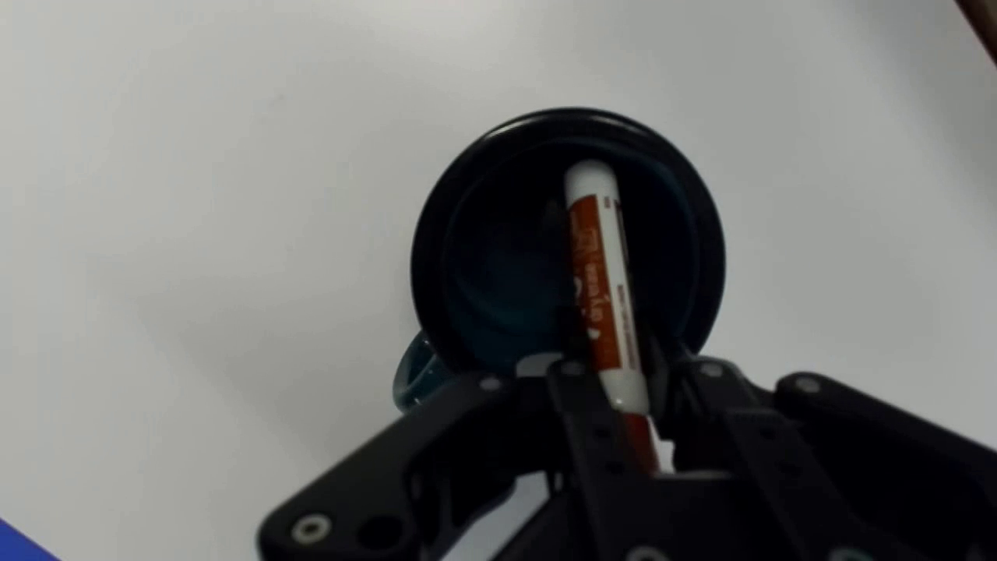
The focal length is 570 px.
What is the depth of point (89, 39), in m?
0.235
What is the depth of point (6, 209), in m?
0.245
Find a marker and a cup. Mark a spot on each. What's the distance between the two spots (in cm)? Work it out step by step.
Marker: pixel (604, 298), depth ≈ 16.1 cm
Cup: pixel (507, 263), depth ≈ 24.7 cm
Difference across the image ≈ 2.9 cm
Depth difference = 24.7 - 16.1 = 8.6 cm
Distance = √(difference across the image² + depth difference²) = √(2.9² + 8.6²) = 9.1 cm
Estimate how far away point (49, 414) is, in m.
0.265
